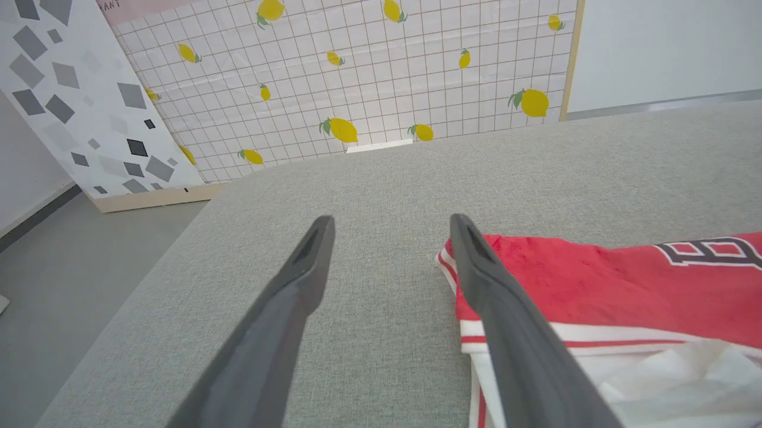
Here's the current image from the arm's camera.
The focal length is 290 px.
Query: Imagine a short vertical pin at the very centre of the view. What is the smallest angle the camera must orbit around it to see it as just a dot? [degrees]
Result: ~51 deg
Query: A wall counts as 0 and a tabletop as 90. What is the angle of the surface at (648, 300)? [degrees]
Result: ~76 deg
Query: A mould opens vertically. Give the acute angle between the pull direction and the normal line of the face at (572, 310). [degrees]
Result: ~18 deg
